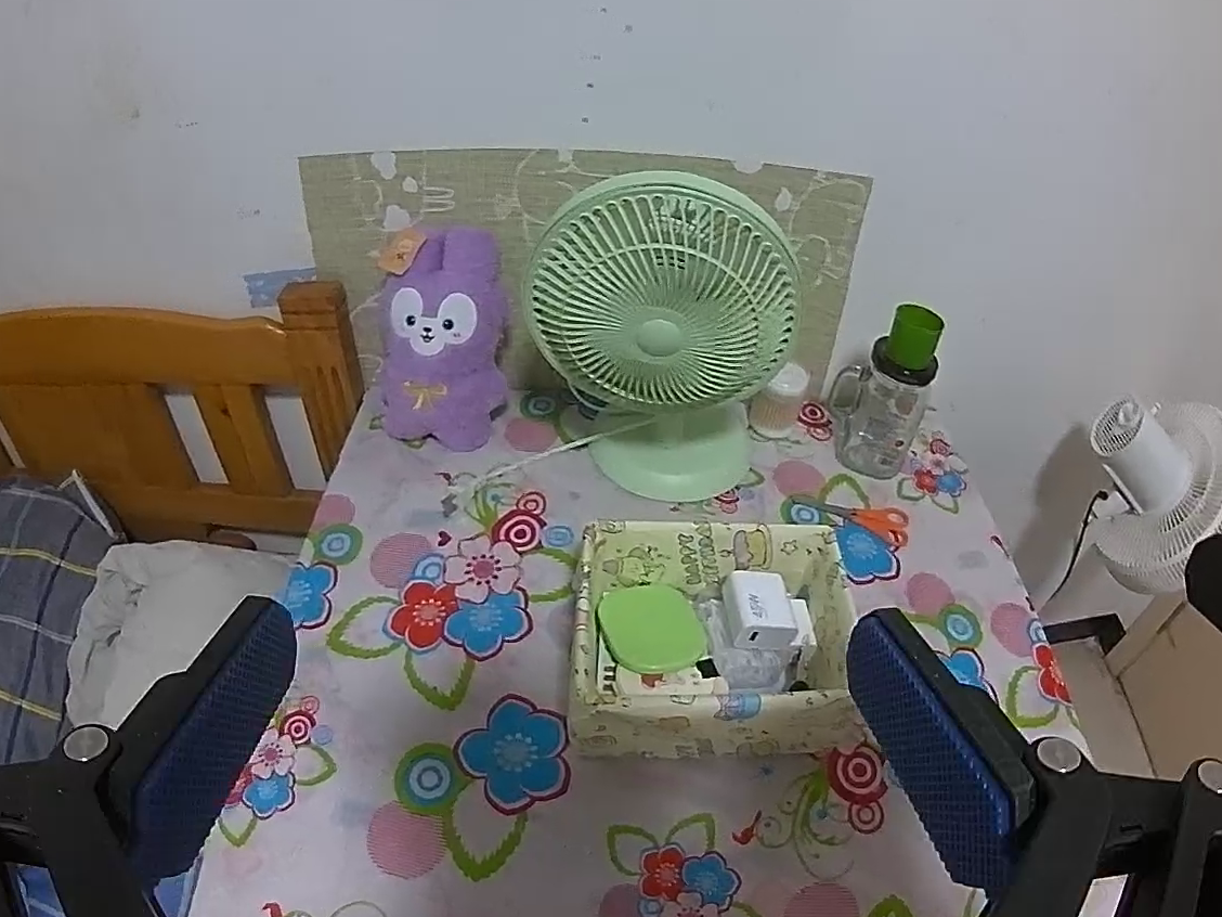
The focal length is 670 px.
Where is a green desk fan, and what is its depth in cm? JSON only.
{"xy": [664, 287], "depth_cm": 45.9}
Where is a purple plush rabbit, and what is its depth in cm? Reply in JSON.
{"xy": [447, 312], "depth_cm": 64.5}
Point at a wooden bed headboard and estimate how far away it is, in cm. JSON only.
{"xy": [80, 385], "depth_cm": 75.6}
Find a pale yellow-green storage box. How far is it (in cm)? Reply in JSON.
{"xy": [622, 552], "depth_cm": 50.9}
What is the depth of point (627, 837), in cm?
39.2
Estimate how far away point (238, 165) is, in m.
0.618
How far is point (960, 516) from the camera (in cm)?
62.5
